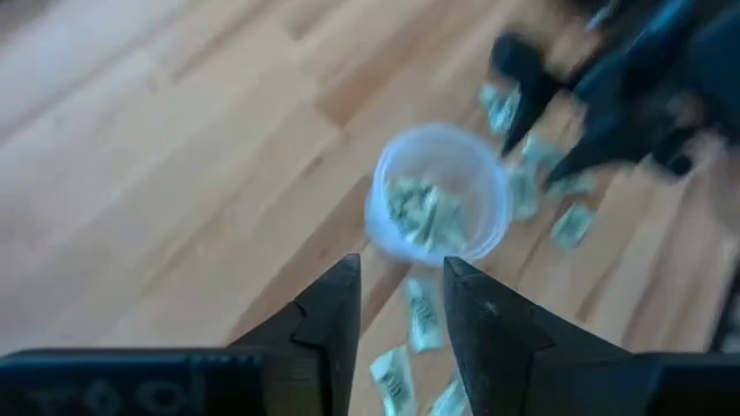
1. Give me the direct distance from point [466, 267] to point [618, 78]. Answer in millimeters.
about 260 millimetres
2. nearer the camera? point [466, 267] or point [618, 78]
point [466, 267]
3. Point [41, 286] vs point [599, 206]: is the first one farther from the camera? Reply YES or NO.
NO
4. What distance separates point [71, 99] from the camera (millimeters)?
about 300 millimetres
5. What's the range from the camera to point [54, 274] (millimeters)?
about 268 millimetres
6. Give the depth of point [390, 260] relative to the camera. Answer in millimeters.
about 336 millimetres
